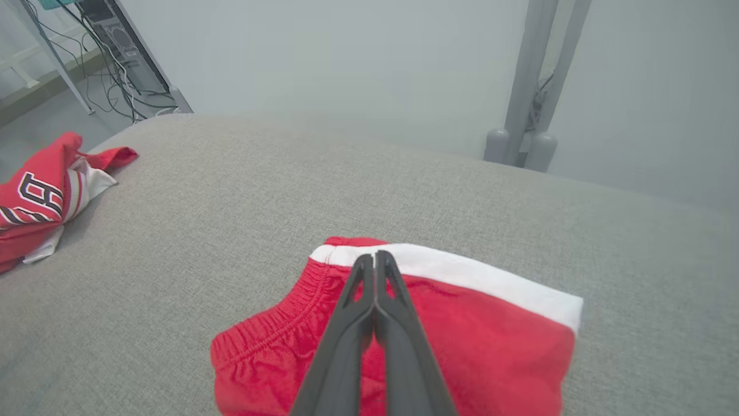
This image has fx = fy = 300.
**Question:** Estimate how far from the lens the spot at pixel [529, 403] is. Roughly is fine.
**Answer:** Estimated at 4 inches.

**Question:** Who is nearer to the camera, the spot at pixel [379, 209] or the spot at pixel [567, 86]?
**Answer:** The spot at pixel [379, 209].

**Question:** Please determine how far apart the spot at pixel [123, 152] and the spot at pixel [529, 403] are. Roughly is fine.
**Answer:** Somewhere around 19 inches.

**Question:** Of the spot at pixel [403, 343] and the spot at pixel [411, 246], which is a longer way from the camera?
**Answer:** I think the spot at pixel [411, 246].

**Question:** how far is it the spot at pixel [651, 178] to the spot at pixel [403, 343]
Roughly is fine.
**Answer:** Roughly 23 inches.

